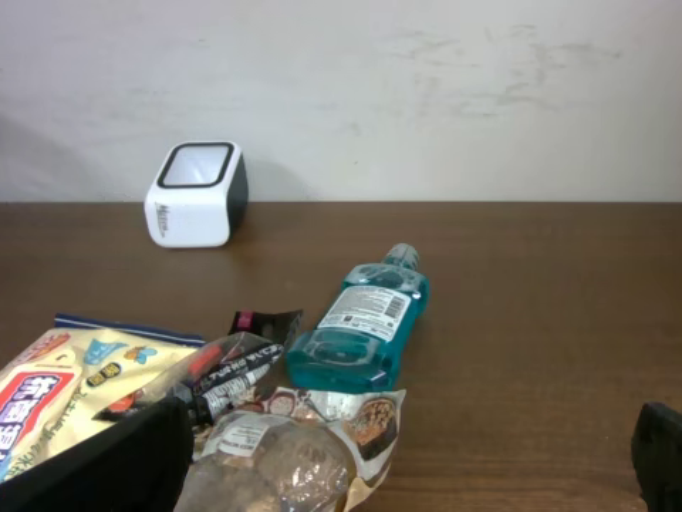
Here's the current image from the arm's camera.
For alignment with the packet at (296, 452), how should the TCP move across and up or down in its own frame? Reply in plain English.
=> To center the packet at (296, 452) on the tool axis, the gripper moves 62 millimetres to the left and 127 millimetres down.
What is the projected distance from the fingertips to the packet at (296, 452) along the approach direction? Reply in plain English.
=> 107 millimetres ahead.
